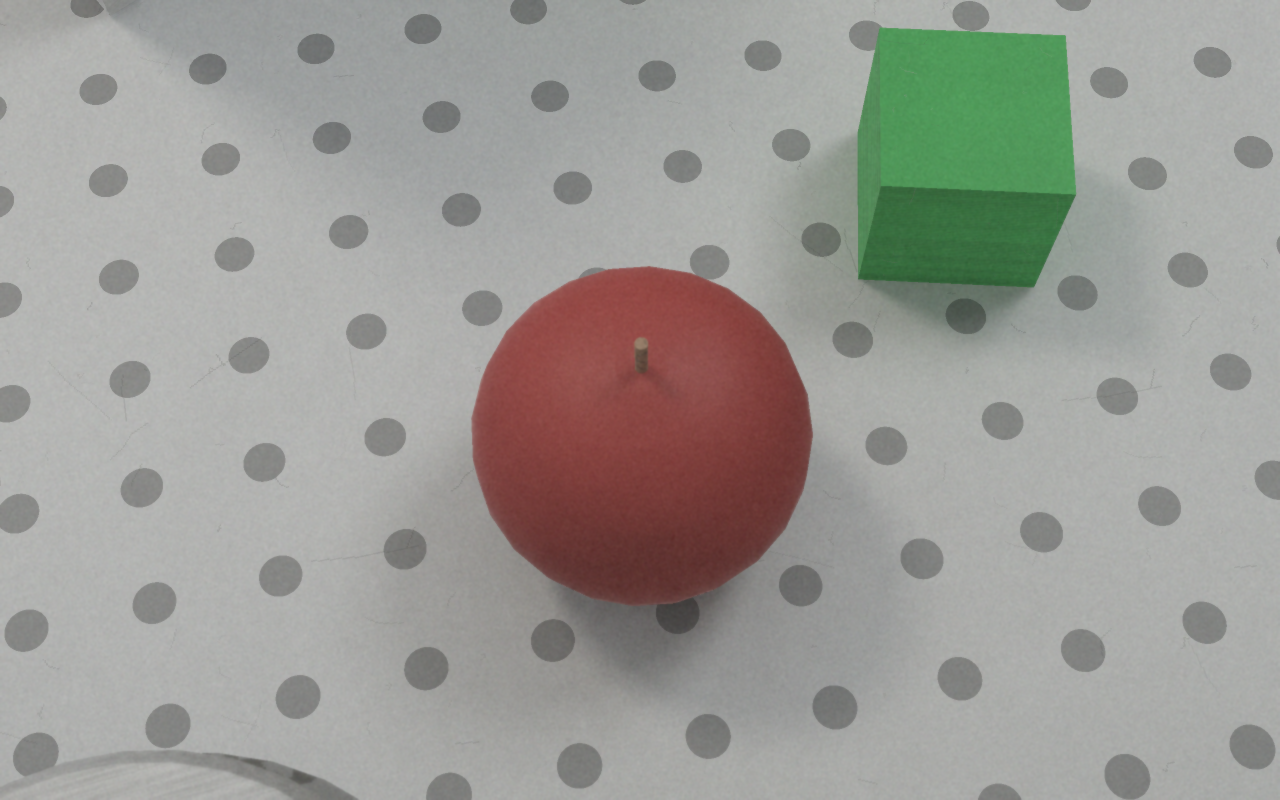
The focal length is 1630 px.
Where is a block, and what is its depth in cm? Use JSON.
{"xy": [964, 157], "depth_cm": 35.3}
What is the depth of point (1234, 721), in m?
0.34
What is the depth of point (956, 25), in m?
0.42
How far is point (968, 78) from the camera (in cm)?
36.2
